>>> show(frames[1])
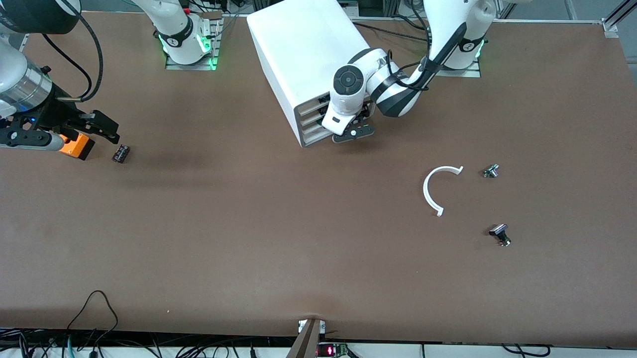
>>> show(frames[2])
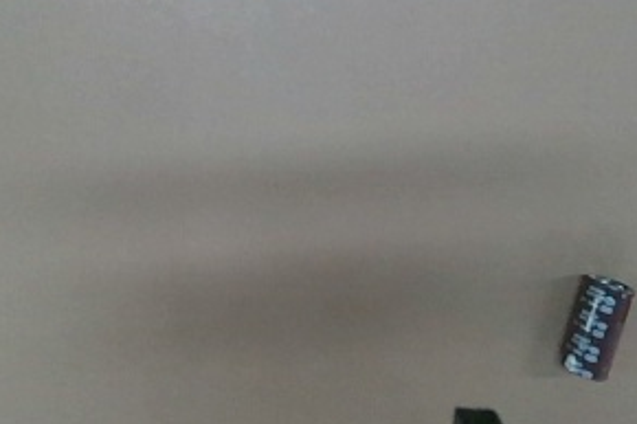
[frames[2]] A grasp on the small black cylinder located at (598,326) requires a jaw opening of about 0.031 m.
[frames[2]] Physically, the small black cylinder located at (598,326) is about 0.063 m in length.
